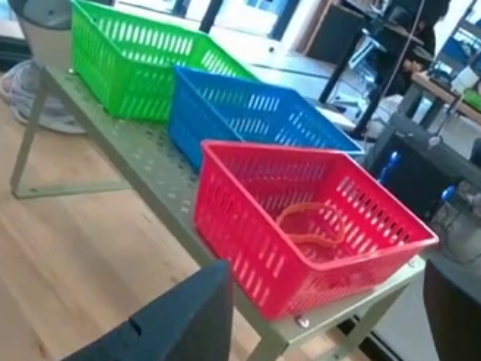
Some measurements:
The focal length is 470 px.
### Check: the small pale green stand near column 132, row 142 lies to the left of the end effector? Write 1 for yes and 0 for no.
1

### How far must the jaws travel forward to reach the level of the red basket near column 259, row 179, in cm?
Around 22.4 cm to go.

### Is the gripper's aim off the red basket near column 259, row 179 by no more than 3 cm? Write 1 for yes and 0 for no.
0

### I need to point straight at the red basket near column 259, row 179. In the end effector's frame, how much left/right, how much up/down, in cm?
Move the gripper 3.6 cm left and 5.3 cm down.

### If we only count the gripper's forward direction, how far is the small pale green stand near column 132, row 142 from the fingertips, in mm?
Around 266 mm forward.

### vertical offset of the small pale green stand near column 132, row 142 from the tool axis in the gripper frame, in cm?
It's 3.7 cm down.

